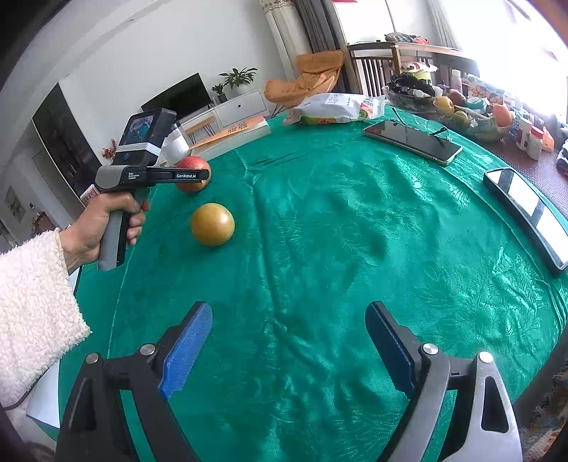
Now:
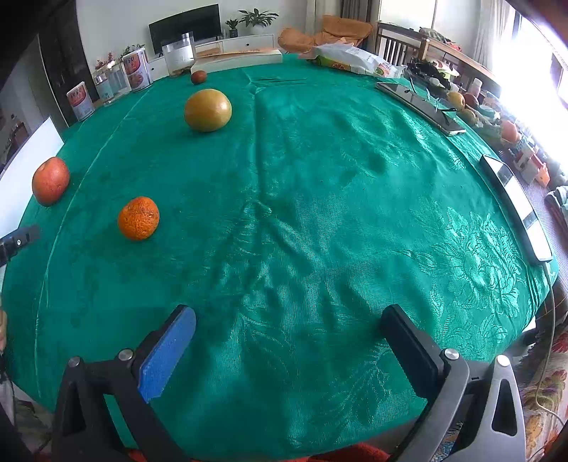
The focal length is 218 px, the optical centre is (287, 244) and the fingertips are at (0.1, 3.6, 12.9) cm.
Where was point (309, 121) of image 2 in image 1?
[307, 211]
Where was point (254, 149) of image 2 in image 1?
[263, 261]
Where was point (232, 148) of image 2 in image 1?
[244, 262]
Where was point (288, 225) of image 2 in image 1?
[303, 339]
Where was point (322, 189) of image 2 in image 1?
[329, 296]
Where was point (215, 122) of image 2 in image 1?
[222, 237]
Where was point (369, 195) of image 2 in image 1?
[372, 289]
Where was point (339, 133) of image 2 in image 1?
[337, 219]
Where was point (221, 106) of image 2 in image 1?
[222, 220]
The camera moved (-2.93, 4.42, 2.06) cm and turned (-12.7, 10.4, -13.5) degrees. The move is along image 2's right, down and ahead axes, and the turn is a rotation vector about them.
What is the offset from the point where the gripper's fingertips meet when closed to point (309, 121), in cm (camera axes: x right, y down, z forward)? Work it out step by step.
Same point in image 1: (307, 211)
Lens distortion: too large to triangulate
Depth ≈ 20.3 cm
Right of the camera ≈ 2.3 cm
Down from the camera ≈ -12.9 cm
Offset = (right, down, depth) − fingertips = (2.3, -12.9, 20.3) − (0.1, 3.6, 12.9) = (2.2, -16.5, 7.4) cm
Between the fingers? no
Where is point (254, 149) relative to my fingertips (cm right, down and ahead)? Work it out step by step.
Same point in image 1: (263, 261)
Lens distortion: too large to triangulate
Depth ≈ 17.8 cm
Right of the camera ≈ -2.9 cm
Down from the camera ≈ -8.3 cm
Offset = (right, down, depth) − fingertips = (-2.9, -8.3, 17.8) − (0.1, 3.6, 12.9) = (-3.0, -11.9, 4.9) cm
Between the fingers? no
